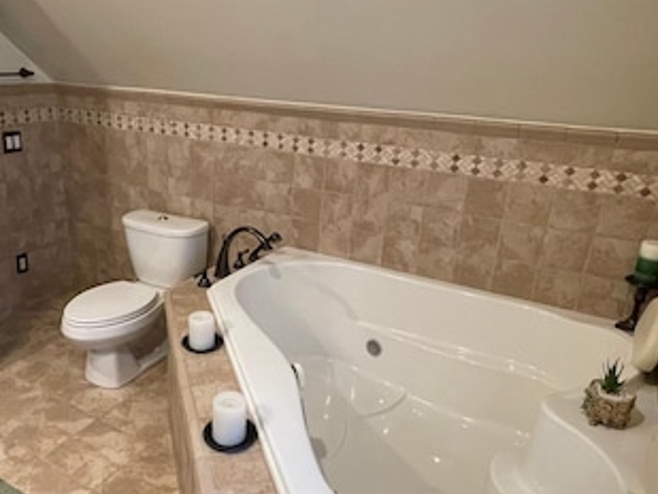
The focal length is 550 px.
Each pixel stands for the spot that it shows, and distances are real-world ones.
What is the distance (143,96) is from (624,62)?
1.91 meters

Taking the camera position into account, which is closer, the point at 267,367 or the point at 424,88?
the point at 267,367

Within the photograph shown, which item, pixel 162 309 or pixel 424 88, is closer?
pixel 424 88

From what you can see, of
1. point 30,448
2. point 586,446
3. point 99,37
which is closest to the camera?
point 586,446

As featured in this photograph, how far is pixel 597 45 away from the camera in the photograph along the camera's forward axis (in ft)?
5.29

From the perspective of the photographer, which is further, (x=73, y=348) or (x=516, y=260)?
(x=73, y=348)

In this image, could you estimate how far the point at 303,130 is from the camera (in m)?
2.26

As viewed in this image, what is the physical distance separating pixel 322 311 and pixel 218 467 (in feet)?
3.65

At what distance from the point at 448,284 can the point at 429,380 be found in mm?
371

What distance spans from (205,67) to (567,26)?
1302 millimetres

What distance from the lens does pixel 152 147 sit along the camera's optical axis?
259 centimetres

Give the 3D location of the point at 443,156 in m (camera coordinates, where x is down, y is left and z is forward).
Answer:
(-0.32, -0.39, 2.07)

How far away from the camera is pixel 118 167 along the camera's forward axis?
2.73 meters

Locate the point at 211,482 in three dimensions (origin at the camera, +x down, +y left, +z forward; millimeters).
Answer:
(523, 267, 1177)

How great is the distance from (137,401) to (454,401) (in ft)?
4.16

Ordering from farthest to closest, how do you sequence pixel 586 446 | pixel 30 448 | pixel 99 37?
pixel 99 37, pixel 30 448, pixel 586 446

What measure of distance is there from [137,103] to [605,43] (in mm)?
1922

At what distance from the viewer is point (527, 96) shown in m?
1.86

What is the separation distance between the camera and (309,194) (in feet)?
7.64

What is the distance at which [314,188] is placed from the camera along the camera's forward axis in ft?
7.58

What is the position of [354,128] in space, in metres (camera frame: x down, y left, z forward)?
(-0.45, -0.08, 2.17)

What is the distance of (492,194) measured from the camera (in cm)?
205

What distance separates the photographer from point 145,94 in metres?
2.51
